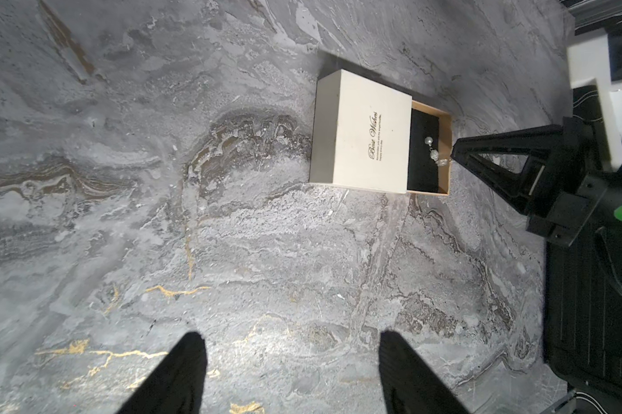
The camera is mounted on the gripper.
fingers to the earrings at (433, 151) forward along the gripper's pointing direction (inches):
9.9
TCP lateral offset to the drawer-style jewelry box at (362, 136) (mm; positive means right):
61
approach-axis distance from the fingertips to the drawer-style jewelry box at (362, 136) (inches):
7.4
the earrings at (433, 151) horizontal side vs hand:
right
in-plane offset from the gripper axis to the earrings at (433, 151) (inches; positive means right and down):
[6.2, 1.2]
